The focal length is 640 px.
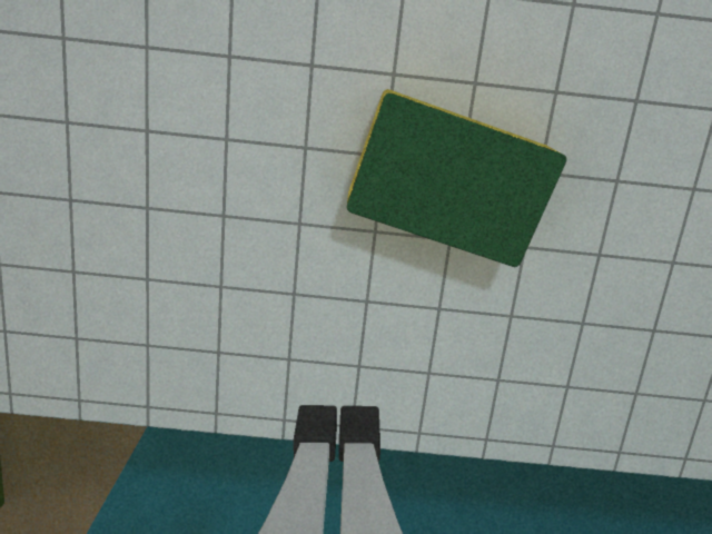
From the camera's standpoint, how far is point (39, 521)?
62.68 inches

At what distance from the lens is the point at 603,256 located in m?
0.402

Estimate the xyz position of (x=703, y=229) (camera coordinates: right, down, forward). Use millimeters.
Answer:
(216, -23, 396)

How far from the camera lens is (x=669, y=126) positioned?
1.232ft

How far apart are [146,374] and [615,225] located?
1.054 ft

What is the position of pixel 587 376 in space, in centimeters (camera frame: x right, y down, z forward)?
(15.6, 7.4, 43.0)

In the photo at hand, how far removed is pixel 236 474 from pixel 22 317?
53.2 cm

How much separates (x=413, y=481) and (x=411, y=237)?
607 millimetres

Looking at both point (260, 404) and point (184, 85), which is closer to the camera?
point (184, 85)

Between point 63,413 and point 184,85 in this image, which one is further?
point 63,413

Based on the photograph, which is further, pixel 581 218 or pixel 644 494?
pixel 644 494

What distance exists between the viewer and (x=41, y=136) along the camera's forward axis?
1.252 feet

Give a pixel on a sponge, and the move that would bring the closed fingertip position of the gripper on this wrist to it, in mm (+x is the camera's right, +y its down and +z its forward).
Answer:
(453, 179), offset (58, -88, 179)

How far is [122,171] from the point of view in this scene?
0.388 m

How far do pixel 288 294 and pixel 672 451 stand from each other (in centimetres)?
29.1

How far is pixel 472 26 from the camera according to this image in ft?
1.177

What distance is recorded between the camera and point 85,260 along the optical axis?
0.407m

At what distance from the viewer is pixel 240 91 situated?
0.372m
